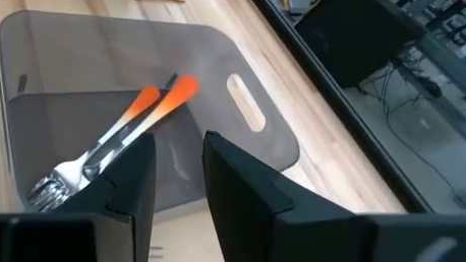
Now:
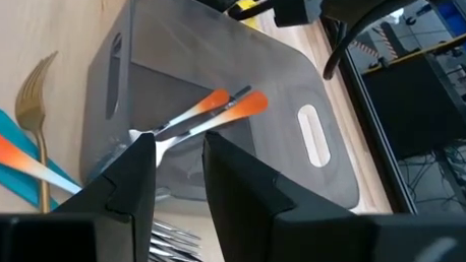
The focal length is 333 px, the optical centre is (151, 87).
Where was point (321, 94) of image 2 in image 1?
[240, 59]
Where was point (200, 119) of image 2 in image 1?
[135, 123]
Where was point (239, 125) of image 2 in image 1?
[179, 114]
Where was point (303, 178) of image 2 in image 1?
[249, 146]
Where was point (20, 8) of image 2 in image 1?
out of view
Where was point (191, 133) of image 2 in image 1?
[126, 142]
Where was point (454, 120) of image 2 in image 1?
[396, 27]
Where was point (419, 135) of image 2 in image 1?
[373, 51]
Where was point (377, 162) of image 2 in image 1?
[328, 98]
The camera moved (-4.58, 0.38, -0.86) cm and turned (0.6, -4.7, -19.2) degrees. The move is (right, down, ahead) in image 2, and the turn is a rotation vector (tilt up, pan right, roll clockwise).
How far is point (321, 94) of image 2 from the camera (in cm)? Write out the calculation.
Match in image 1: (240, 59)
Lens distortion: small
Corrected for the turn = (240, 59) rotated by (-0.6, 4.7, 19.2) degrees = (273, 98)
Shift in x = 273 − 321 = -48 px
Pixels from centre = 273 − 151 = 122 px
Depth = (focal length × move right − pixels from centre × move ahead) / shift = (333 × (-4.58) − 122 × (-0.86)) / (-48) = (-1525.14 − (-104.92)) / (-48) = -1420.22 / (-48) = 29.6 cm
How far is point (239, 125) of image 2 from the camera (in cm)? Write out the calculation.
Match in image 1: (179, 114)
Lens distortion: small
Corrected for the turn = (179, 114) rotated by (-0.6, 4.7, 19.2) degrees = (195, 130)
Shift in x = 195 − 239 = -44 px
Pixels from centre = 195 − 151 = 44 px
Depth = (focal length × move right − pixels from centre × move ahead) / shift = (333 × (-4.58) − 44 × (-0.86)) / (-44) = (-1525.14 − (-37.84)) / (-44) = -1487.3 / (-44) = 33.8 cm
